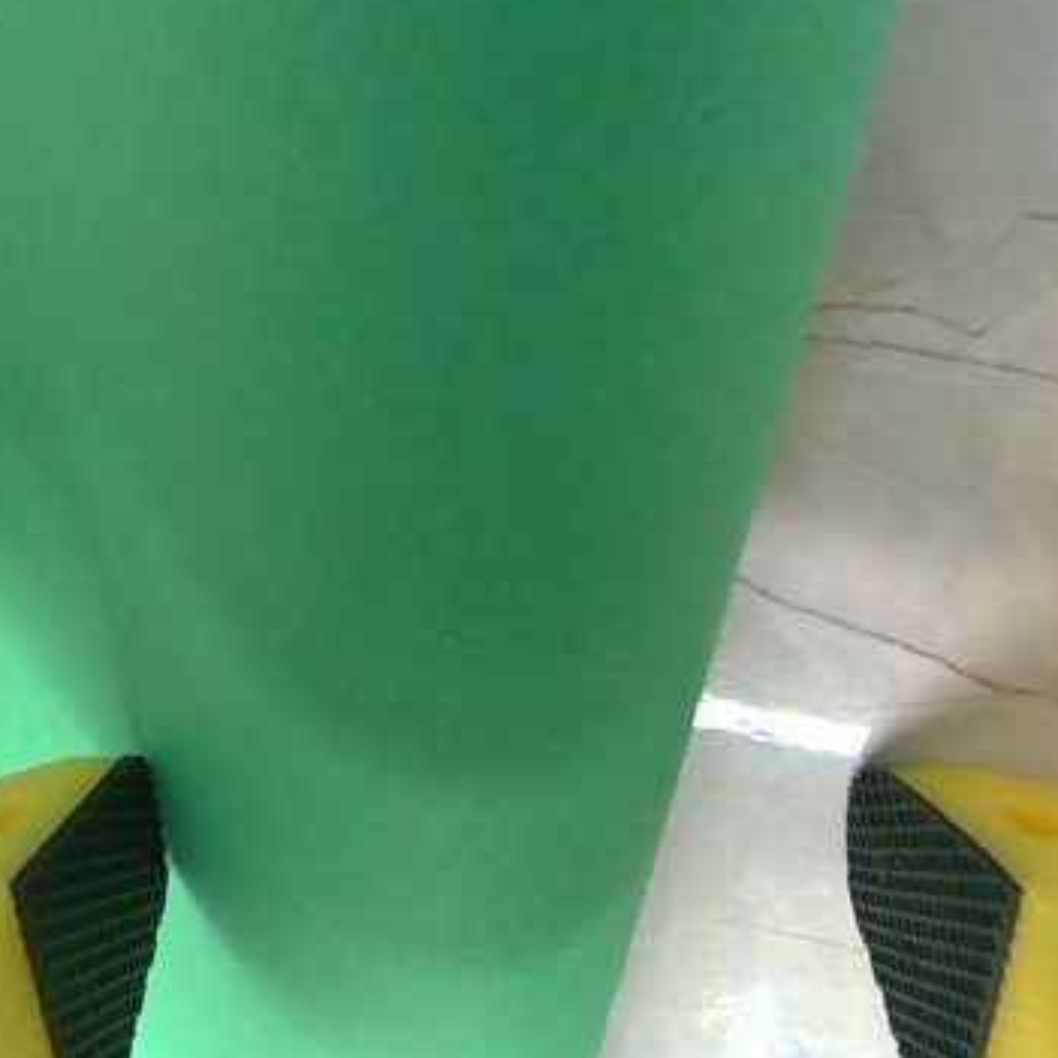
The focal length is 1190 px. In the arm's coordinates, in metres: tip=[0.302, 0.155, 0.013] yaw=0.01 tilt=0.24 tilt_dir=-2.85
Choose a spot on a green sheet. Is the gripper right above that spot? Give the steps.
Green sheet: pixel (251, 100)
Spot straight below the gripper: (514, 815)
Offset right in the image: about -0.014 m
Offset up in the image: about 0.056 m
Image right, in the arm's axes = (cos(yaw), sin(yaw)) = (cos(0.01), sin(0.01)) = (1.000, 0.010)
Image up, in the arm's axes = (-sin(yaw), cos(yaw)) = (-0.010, 1.000)
Move = offset right * image right + offset up * image up = -0.014 * (1.000, 0.010) + 0.056 * (-0.010, 1.000) = (-0.015, 0.056) m
New position = tip + move = (0.302, 0.155) + (-0.015, 0.056) = (0.287, 0.211) m
Distance to move = sqrt((-0.015)^2 + 0.056^2) = 0.058 m
Lined up (within 0.02 m)? 0.058 >= 0.02, so no
